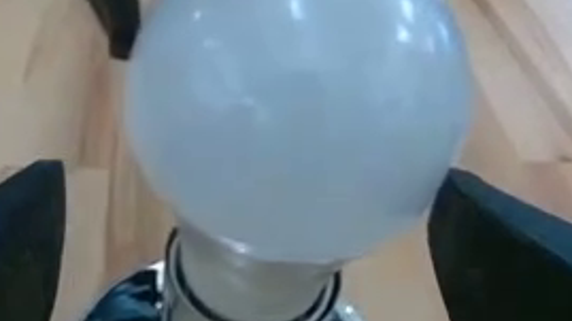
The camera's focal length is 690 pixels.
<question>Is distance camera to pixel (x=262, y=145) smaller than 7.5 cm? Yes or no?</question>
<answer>No</answer>
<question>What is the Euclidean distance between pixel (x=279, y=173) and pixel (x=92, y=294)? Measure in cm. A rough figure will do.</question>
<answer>15 cm</answer>
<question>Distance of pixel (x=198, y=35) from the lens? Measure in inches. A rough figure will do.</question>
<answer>4 in</answer>
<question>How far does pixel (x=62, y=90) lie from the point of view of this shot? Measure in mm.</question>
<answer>303 mm</answer>
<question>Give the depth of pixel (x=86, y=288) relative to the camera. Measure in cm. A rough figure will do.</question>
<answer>23 cm</answer>
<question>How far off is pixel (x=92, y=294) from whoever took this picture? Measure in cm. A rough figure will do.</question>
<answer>23 cm</answer>
